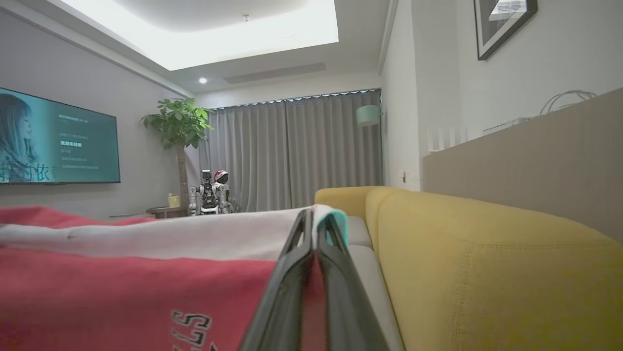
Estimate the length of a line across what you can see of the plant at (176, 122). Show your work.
Physical size ≈ 62.1 cm
Edges: (176, 98), (177, 143)
Size in pixels = √((177 - 176)² + (143 - 98)²) = 45 px
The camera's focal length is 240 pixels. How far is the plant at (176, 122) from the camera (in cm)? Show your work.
Depth = focal length · physical size / size in pixels = 240 · 62.1 / 45 = 331.2 cm
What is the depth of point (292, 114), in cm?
390.2
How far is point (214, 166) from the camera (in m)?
4.156
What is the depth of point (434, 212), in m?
0.601
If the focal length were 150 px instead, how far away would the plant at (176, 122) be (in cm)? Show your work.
Depth = focal length · physical size / size in pixels = 150 · 62.1 / 45 = 207.0 cm
